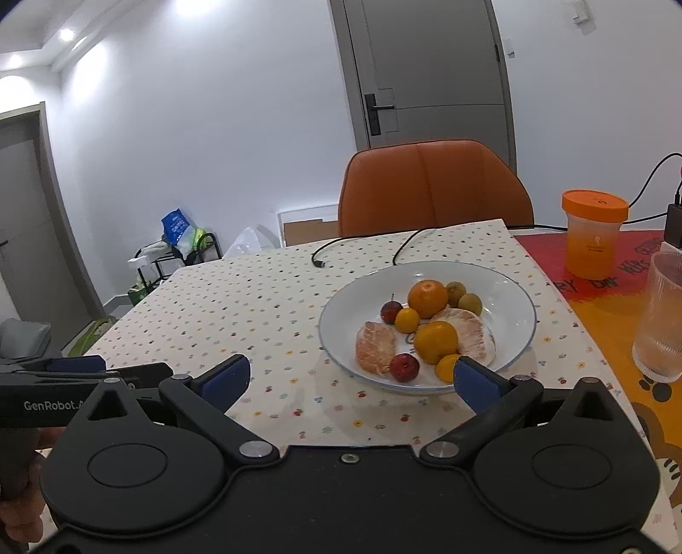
[request] Turn this picture upside down. Is the large orange at <427, 297> then on the left or right of the orange-lidded cup?
[reply] right
[request] Scanning the image like a line of English text, which would you come to first, the orange-lidded cup or the large orange at <427, 297>?
[reply] the large orange
